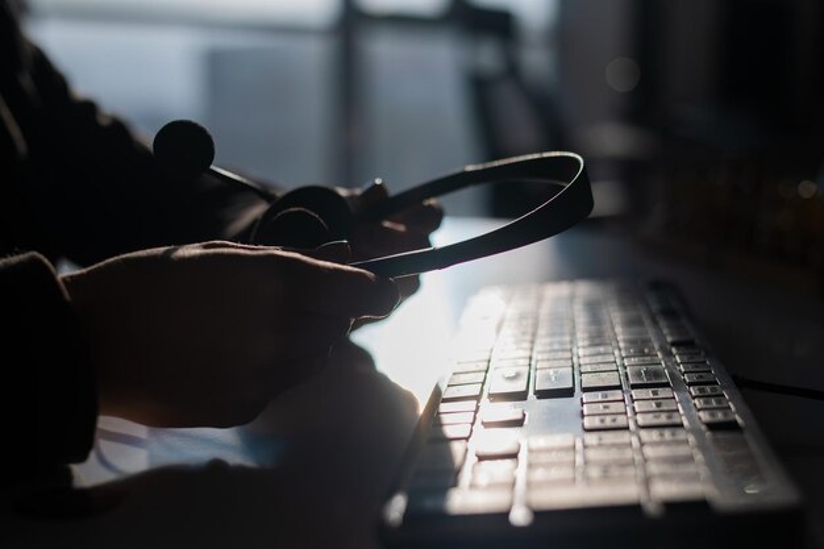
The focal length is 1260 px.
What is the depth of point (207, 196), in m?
0.851
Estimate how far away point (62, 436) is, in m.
0.461
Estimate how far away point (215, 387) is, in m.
0.470
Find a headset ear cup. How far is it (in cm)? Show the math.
Position in the image: (304, 219)
Opposite edges: (253, 231), (350, 211)
Size in pixels = √((350 - 253)² + (231 - 211)²) = 99 px
Physical size ≈ 4.8 cm
Depth = focal length × physical size / size in pixels = 1260 × 4.8 / 99 = 61.1 cm
